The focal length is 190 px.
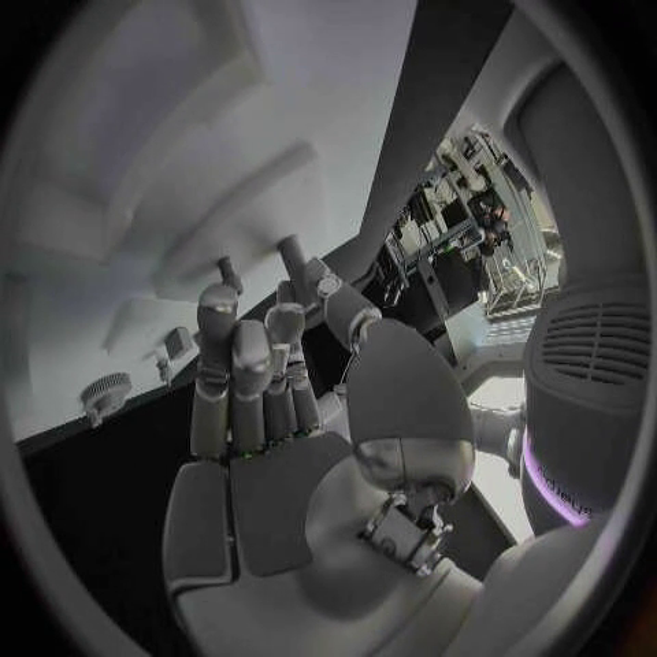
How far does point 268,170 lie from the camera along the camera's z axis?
0.243 feet

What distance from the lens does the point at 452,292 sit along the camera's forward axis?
3.159ft

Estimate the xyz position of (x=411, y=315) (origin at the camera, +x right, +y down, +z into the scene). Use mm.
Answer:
(590, -66, 1162)

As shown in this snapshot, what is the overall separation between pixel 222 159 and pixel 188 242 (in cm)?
4.1

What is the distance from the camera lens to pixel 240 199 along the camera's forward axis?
0.252ft

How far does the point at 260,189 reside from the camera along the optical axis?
0.258 ft

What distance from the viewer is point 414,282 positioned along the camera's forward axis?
113.7cm

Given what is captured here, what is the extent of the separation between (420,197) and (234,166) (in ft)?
4.169

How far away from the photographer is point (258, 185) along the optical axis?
77mm

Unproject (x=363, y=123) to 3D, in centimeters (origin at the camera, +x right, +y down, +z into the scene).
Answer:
(2.1, -8.9, 7.6)

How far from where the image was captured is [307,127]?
2.53 inches

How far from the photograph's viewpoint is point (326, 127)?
69 millimetres

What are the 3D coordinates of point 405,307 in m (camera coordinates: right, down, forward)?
(0.560, -0.112, 1.185)

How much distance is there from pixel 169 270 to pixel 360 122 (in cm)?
12.4

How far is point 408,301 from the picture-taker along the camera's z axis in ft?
3.839
